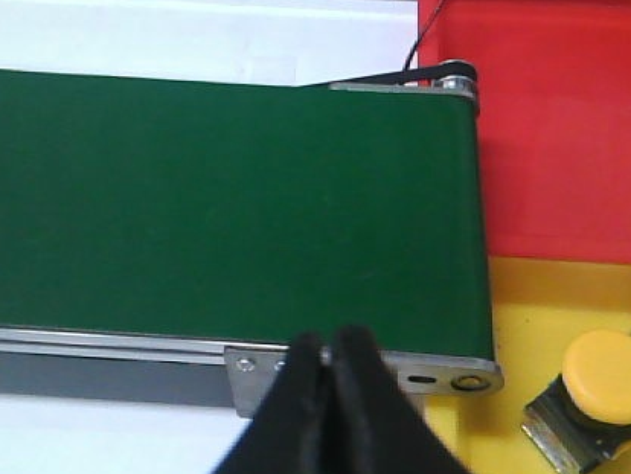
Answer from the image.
In this image, the depth of point 444,192 is roughly 14.0 in.
The camera depth at point 157,308 is 12.8 in.
Of the two, point 84,64 and point 48,89, the farther is point 84,64.
The 3D distance between point 444,192 and point 578,255 comes to 3.2 in.
Of point 98,294 and point 578,255, the one sitting further away is point 578,255.
The distance between the camera and point 290,110 comes out to 15.2 in.
A string stretched from point 157,308 to point 48,89 would measure 6.0 in.
